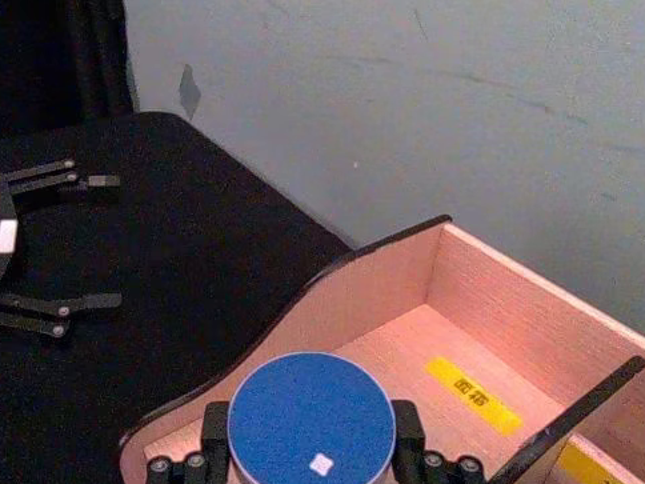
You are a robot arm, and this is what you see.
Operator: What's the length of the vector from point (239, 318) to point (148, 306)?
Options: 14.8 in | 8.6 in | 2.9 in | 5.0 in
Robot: 2.9 in
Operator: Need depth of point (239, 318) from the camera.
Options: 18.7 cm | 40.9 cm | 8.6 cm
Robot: 40.9 cm
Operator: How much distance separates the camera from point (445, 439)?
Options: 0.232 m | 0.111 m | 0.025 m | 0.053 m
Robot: 0.232 m
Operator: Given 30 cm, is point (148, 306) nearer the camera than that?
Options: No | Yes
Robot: No
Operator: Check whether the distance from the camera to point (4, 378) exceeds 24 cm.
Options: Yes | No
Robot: Yes
